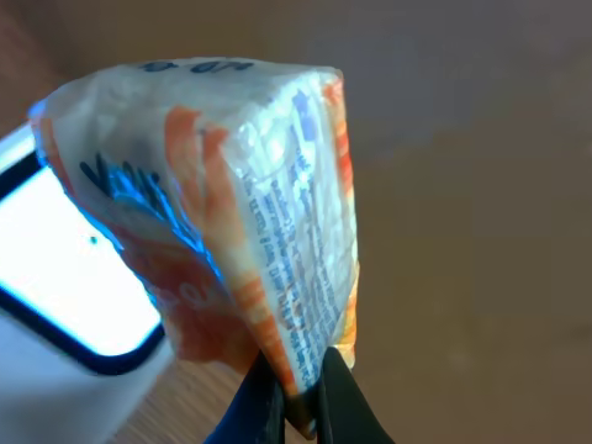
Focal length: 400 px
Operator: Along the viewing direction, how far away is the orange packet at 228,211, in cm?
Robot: 6.1 centimeters.
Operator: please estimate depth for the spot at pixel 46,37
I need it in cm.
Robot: 22.3 centimeters.
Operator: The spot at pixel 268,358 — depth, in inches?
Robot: 3.0 inches.
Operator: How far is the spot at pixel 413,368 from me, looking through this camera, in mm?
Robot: 267 millimeters.
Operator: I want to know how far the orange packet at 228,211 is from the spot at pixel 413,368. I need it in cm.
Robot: 24.6 centimeters.
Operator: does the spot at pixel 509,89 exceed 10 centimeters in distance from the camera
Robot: Yes.
